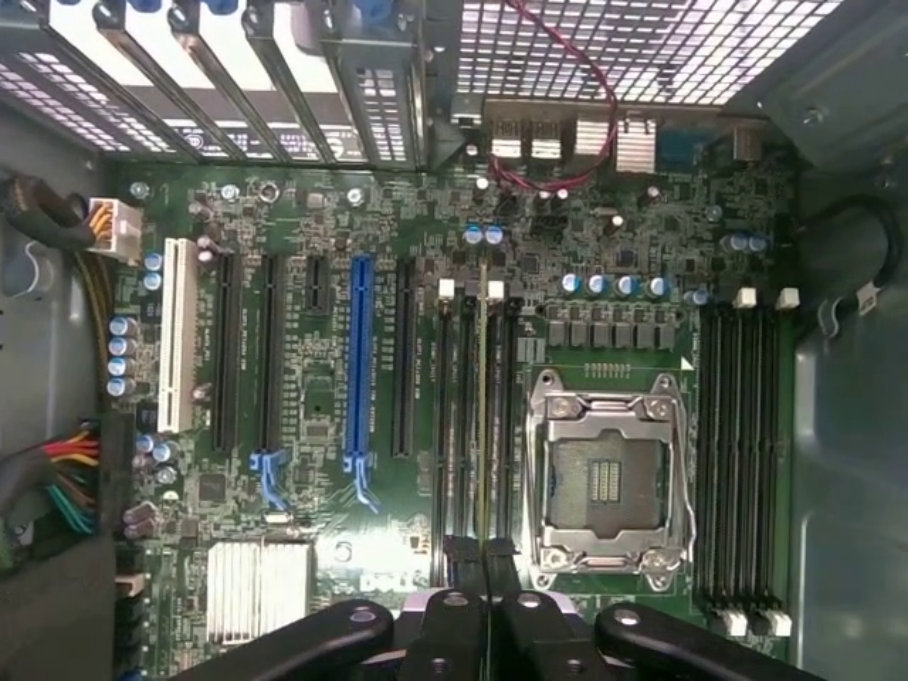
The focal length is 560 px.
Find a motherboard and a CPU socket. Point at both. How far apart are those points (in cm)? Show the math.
Motherboard: pixel (373, 368), depth ≈ 26.3 cm
CPU socket: pixel (606, 504), depth ≈ 26.2 cm
Difference across the image ≈ 12.7 cm
Depth difference = 26.3 - 26.2 = 0.1 cm
Distance = √(difference across the image² + depth difference²) = √(12.7² + 0.1²) = 12.7 cm
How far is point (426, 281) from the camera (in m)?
0.264
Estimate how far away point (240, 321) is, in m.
0.261
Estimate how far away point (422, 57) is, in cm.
16.9
